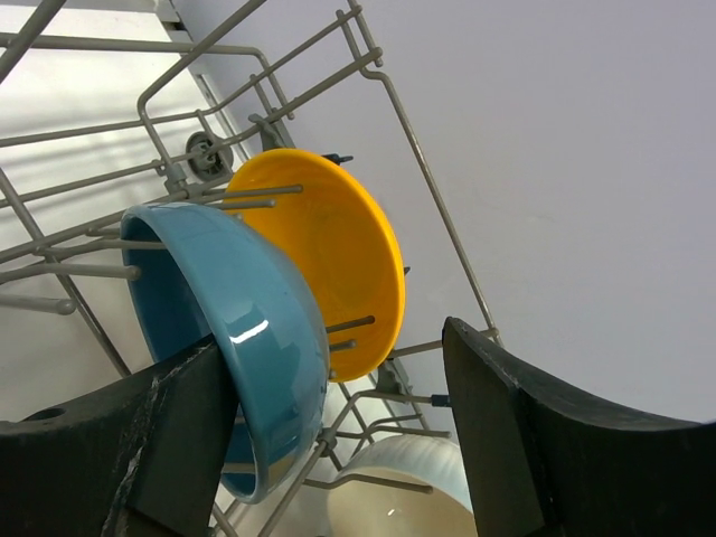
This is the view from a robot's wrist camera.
Would the hand remain short of the rack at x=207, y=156 following a 90 mm forward move along its axis? Format: JSON
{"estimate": true}
How should I move, left or right, to get my gripper in line with the blue bowl at x=219, y=282? Format: JSON
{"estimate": "left"}
In the left-right direction, how far is the rack from the fingers? I need it in mm. Format: JSON Positive means right.
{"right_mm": -95}
how much do we shift the wrist sideways to center the fingers on the white bowl at x=364, y=509
I need it in mm. Format: JSON Use signs: + is right.
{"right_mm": 8}
